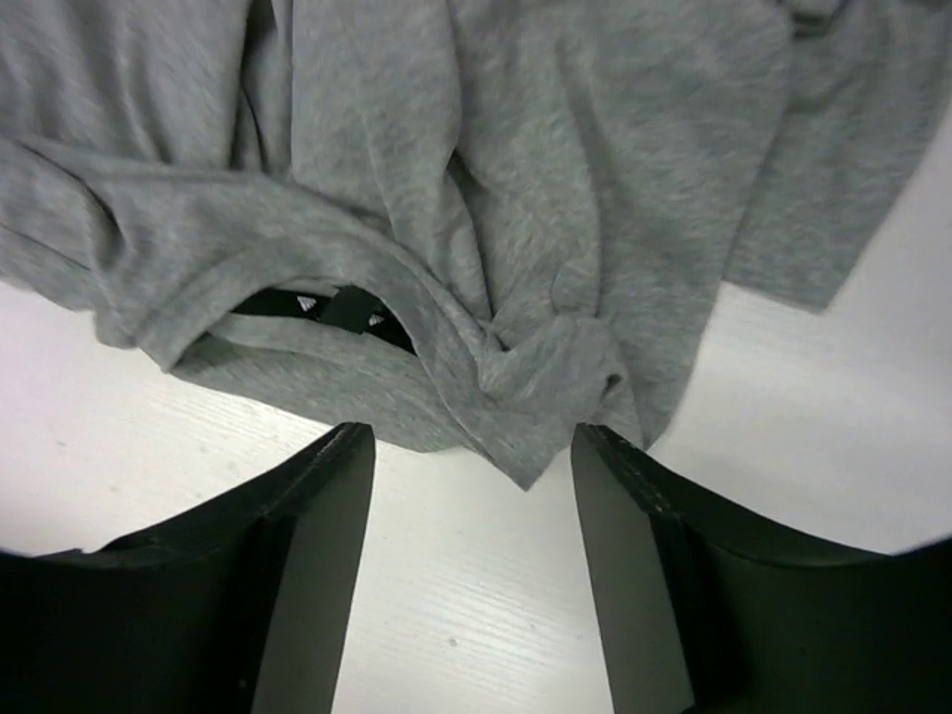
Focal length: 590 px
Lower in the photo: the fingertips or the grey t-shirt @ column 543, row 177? the fingertips
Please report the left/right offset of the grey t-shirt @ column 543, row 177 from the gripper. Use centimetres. 2.6 right
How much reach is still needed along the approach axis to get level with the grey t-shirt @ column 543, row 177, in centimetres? 11.1
